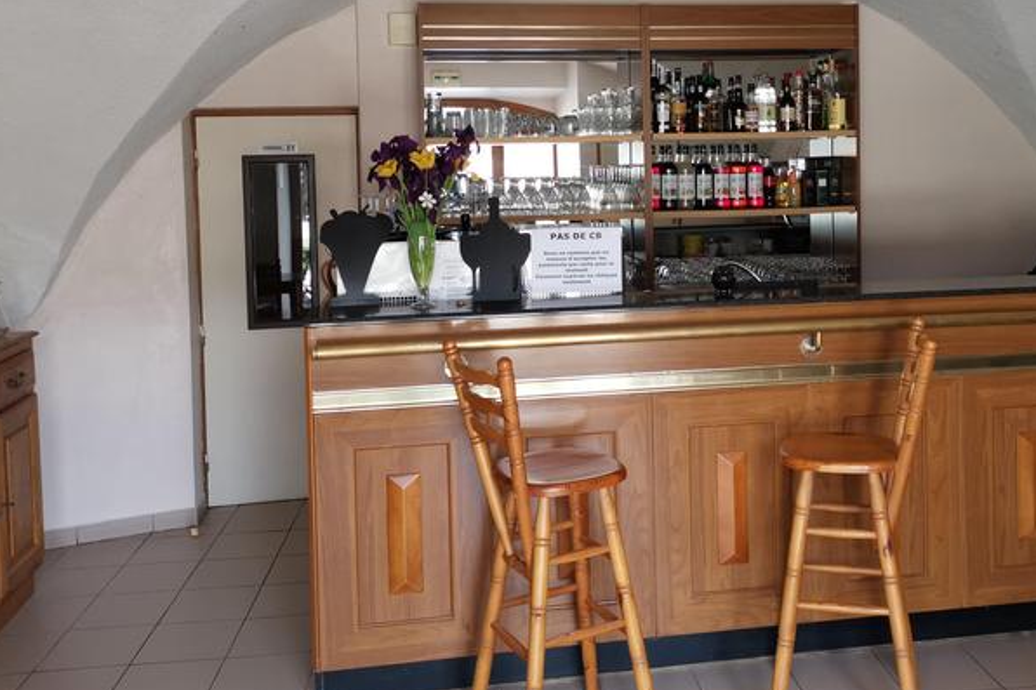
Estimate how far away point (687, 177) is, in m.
4.968
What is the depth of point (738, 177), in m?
5.083
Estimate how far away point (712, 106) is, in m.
4.976
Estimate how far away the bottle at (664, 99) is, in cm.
522.0
